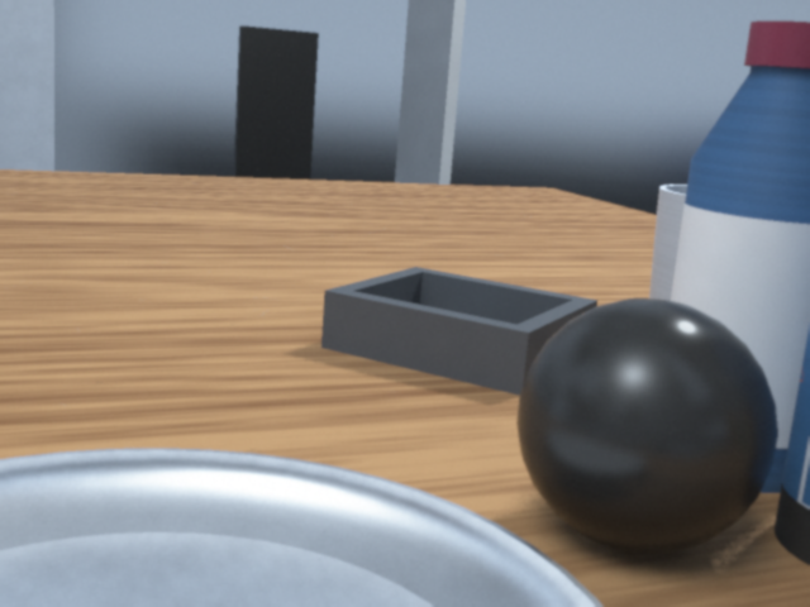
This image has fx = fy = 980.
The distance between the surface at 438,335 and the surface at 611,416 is 0.172 m.
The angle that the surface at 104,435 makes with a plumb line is 90°.
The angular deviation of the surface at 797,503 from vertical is 1°.
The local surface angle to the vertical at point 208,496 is 59°.
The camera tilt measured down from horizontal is 13°.
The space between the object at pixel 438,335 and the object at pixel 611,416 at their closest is 0.088 m.
